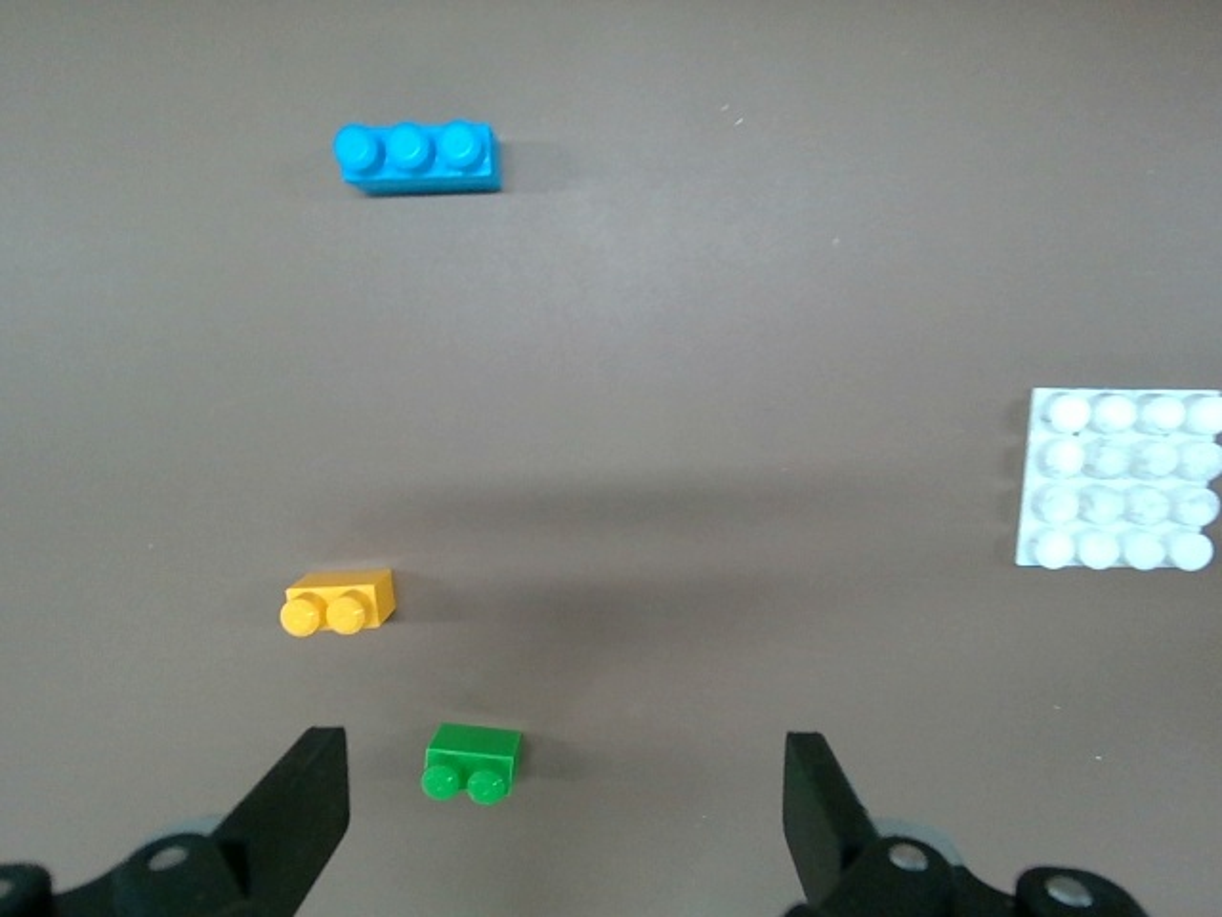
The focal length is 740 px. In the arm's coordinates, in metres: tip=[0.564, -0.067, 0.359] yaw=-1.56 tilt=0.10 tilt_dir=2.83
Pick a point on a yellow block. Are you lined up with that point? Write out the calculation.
Yellow block: pixel (337, 600)
Spot straight below the gripper: (619, 458)
Gap right in the picture ≈ -0.189 m
Gap up in the picture ≈ -0.083 m
Picture right, in the arm's axes = (cos(yaw), sin(yaw)) = (cos(-1.56), sin(-1.56)) = (0.011, -1.000)
Picture up, in the arm's axes = (-sin(yaw), cos(yaw)) = (1.000, 0.011)
Move = gap right × picture right + gap up × picture up = -0.189 × (0.011, -1.000) + (-0.083) × (1.000, 0.011) = (-0.085, 0.188) m
Target = tip + move = (0.564, -0.067) + (-0.085, 0.188) = (0.479, 0.121) m
Distance to move = √((-0.085)² + 0.188²) = 0.206 m
Lined up (within 0.02 m)? 0.206 ≥ 0.02, so no
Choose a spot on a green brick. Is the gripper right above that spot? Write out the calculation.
Green brick: pixel (472, 759)
Spot straight below the gripper: (619, 458)
Gap right in the picture ≈ -0.107 m
Gap up in the picture ≈ -0.206 m
Picture right, in the arm's axes = (cos(yaw), sin(yaw)) = (cos(-1.56), sin(-1.56)) = (0.011, -1.000)
Picture up, in the arm's axes = (-sin(yaw), cos(yaw)) = (1.000, 0.011)
Move = gap right × picture right + gap up × picture up = -0.107 × (0.011, -1.000) + (-0.206) × (1.000, 0.011) = (-0.207, 0.105) m
Target = tip + move = (0.564, -0.067) + (-0.207, 0.105) = (0.357, 0.038) m
Distance to move = √((-0.207)² + 0.105²) = 0.232 m
Lined up (within 0.02 m)? 0.232 ≥ 0.02, so no
